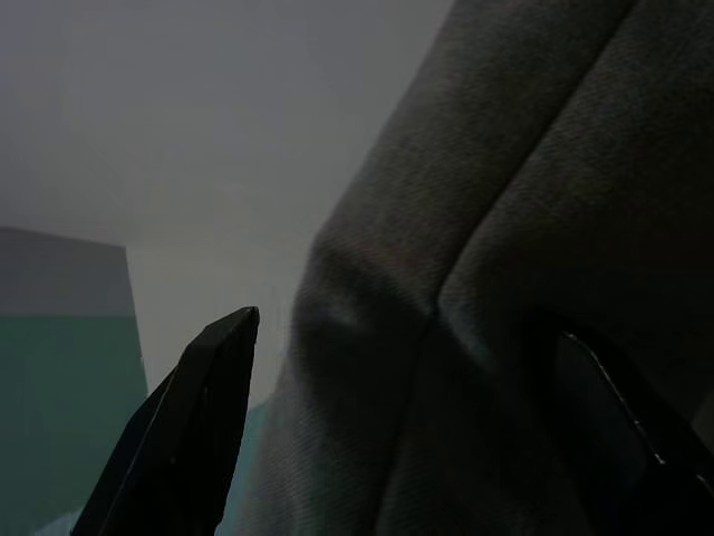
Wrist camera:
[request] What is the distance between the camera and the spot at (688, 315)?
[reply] 9.3 centimetres
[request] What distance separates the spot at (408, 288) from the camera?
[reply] 9.6 centimetres
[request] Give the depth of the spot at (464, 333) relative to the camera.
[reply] 9.6 centimetres
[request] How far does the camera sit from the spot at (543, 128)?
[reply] 8.5 centimetres
